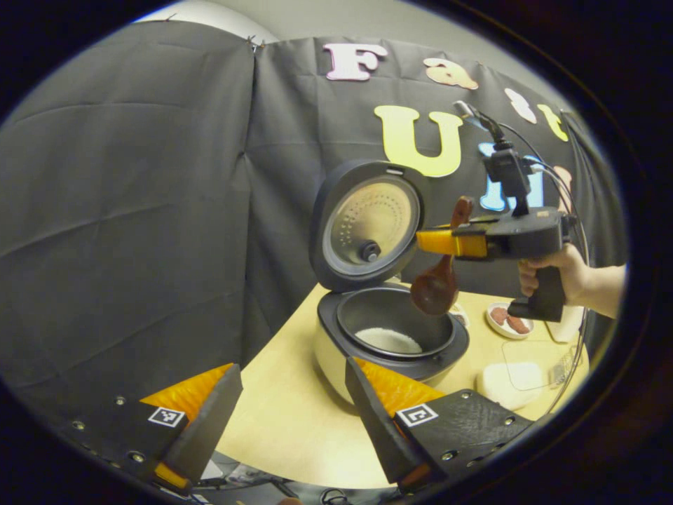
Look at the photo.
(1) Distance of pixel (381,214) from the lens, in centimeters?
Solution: 41.6cm
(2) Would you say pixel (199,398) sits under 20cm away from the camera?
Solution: Yes
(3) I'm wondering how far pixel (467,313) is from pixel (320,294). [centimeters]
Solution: 53.2cm
